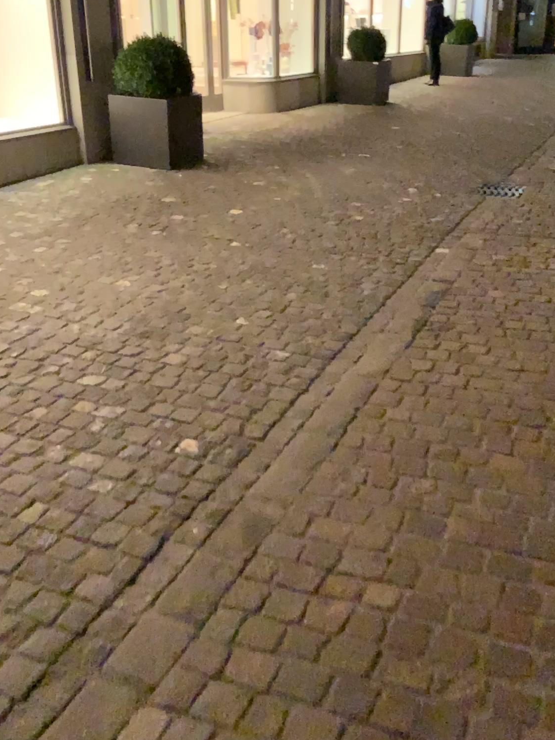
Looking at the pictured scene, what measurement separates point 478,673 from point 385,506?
2.18ft

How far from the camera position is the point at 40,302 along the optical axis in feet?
12.6

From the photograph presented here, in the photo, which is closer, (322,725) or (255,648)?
(322,725)

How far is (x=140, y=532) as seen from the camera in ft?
7.29

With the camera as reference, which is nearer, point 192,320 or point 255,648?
point 255,648

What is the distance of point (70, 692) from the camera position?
1.71 m

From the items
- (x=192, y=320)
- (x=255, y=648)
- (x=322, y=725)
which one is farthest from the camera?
(x=192, y=320)

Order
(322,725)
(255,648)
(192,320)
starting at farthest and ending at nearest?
(192,320), (255,648), (322,725)

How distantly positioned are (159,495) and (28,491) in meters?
0.39

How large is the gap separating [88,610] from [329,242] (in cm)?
333

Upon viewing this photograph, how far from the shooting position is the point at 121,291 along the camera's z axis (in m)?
4.01

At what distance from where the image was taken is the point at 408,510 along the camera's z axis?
2285 mm

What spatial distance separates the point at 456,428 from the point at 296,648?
116 cm

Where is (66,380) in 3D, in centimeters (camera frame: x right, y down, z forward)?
(-82, 4, 308)

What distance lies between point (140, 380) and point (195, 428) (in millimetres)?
448

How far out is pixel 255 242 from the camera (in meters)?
4.82

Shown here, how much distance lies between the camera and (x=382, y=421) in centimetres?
279

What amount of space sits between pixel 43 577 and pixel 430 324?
85.8 inches

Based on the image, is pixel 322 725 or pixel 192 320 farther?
pixel 192 320

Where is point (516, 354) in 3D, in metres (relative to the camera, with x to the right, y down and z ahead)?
(0.99, -0.07, 3.29)

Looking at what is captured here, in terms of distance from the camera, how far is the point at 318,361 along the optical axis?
10.8 ft

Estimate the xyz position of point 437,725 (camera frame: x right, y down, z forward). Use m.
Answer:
(0.32, 0.70, 1.59)

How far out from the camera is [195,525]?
2256mm
